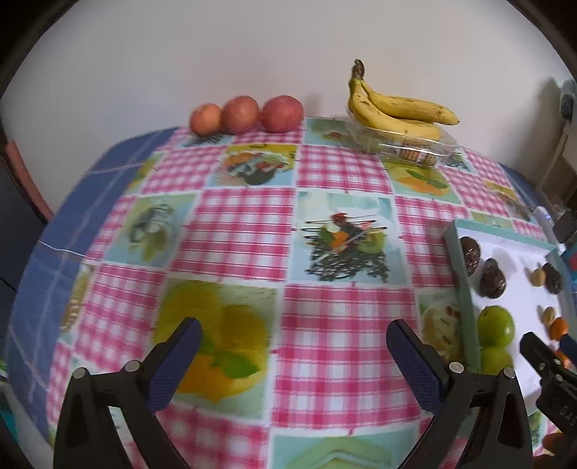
the spot at (x=380, y=399) depth = 13.2 cm
the spot at (x=259, y=212) to the spot at (x=136, y=115) dist = 49.3 cm
nearer of the spot at (x=138, y=329) and the spot at (x=136, y=115) = The spot at (x=138, y=329)
the spot at (x=444, y=338) distance from viewpoint = 15.4 cm
